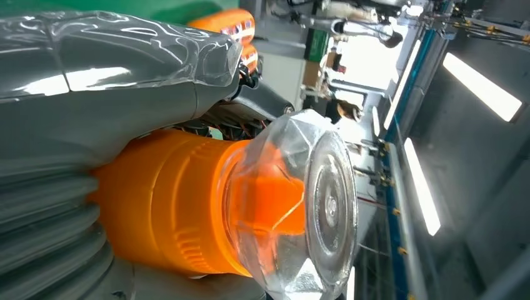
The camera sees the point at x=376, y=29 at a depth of 118.2 centimeters.
